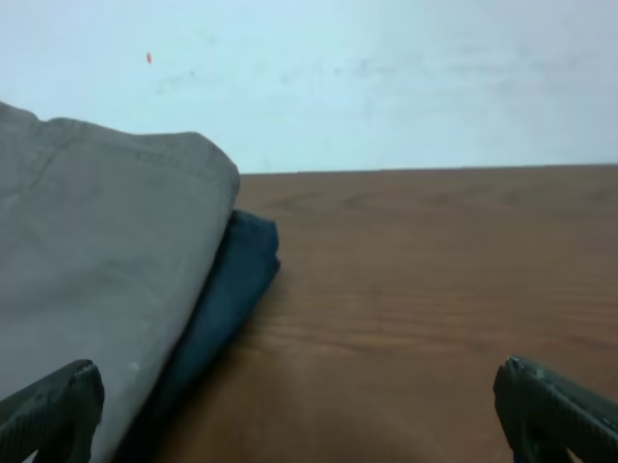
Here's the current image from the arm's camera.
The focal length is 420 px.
How far does the spot at <540, 184> lie from the point of view of this shot? Answer in a sentence.
From where the picture was taken, the spot at <540, 184> is about 22.2 inches away.

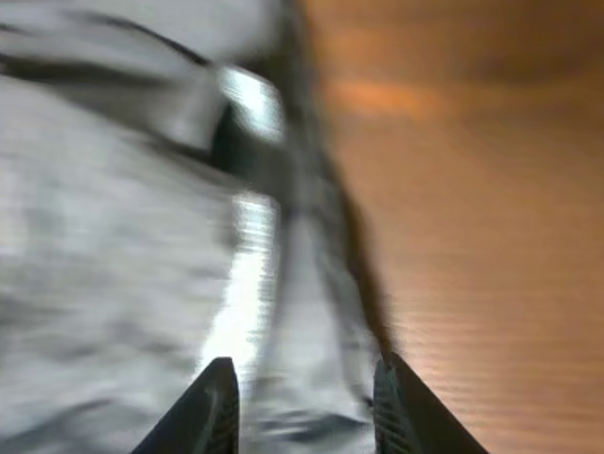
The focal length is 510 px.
How far does the spot at <63, 451> lie from the point of view of this shot? Answer in a sentence.
From where the picture was taken, the spot at <63, 451> is about 11.0 inches away.

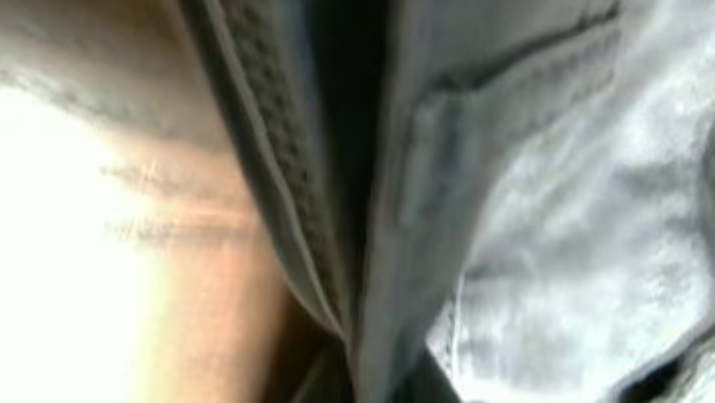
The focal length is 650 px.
How far does the spot at <235, 293> lie from the point of view of this shot? Answer in a sentence.
From where the picture was taken, the spot at <235, 293> is about 5.4 inches away.

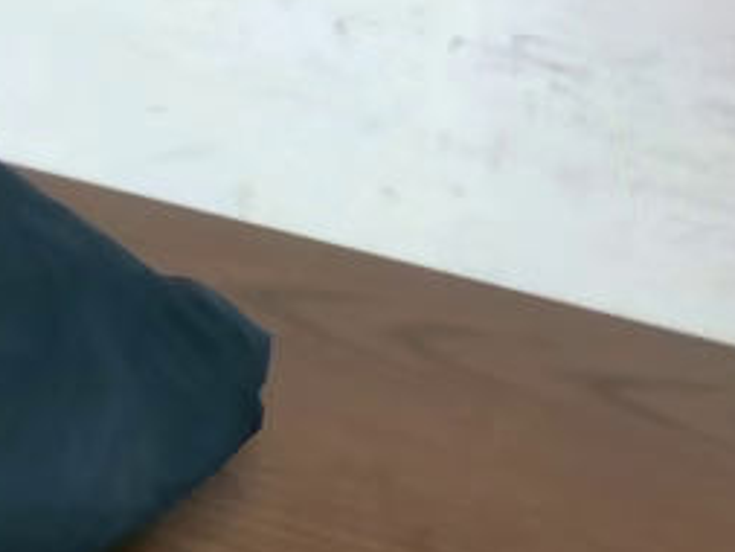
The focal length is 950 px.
How far does the spot at <599, 190> lie from the point of view of this shot? Answer in a sentence.
From where the picture was taken, the spot at <599, 190> is about 23.7 inches away.

